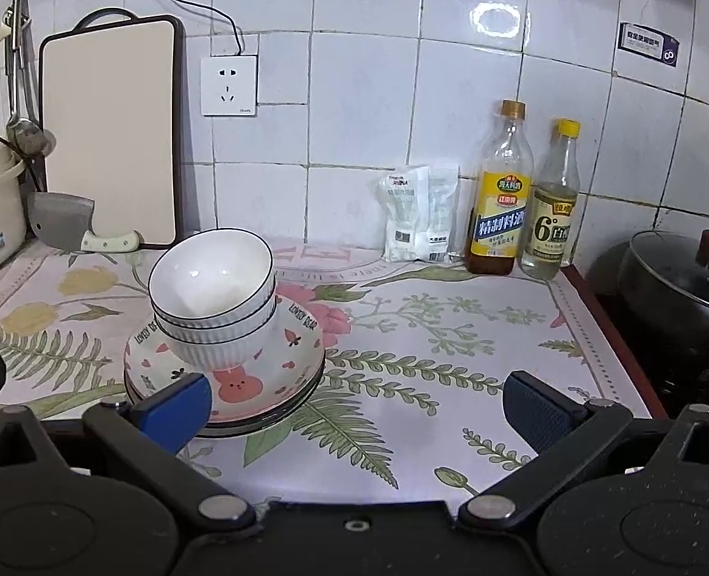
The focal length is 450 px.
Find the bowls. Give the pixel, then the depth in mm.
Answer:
(214, 297), 427 mm

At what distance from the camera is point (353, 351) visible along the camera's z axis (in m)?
0.508

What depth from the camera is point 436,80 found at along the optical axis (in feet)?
1.947

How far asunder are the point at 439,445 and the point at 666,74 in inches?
26.04

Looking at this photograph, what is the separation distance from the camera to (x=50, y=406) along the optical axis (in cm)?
38.8

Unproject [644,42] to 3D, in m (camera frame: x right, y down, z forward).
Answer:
(0.453, -0.378, 0.522)

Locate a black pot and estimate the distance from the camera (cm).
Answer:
(692, 291), 46.0 cm

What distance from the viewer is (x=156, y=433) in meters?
0.100

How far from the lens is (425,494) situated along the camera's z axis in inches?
13.70

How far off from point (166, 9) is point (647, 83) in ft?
2.479

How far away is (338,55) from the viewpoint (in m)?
0.583

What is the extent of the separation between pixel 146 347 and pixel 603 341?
559 mm

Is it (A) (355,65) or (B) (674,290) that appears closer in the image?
(B) (674,290)

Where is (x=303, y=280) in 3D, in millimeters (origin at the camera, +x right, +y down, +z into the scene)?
(-72, -10, 633)

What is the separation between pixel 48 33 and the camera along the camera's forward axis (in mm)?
552

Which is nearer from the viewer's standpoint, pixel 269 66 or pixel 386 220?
pixel 269 66

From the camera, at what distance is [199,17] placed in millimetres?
554

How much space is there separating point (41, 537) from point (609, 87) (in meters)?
0.763

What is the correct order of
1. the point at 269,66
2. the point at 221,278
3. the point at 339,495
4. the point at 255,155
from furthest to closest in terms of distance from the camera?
the point at 255,155
the point at 269,66
the point at 221,278
the point at 339,495
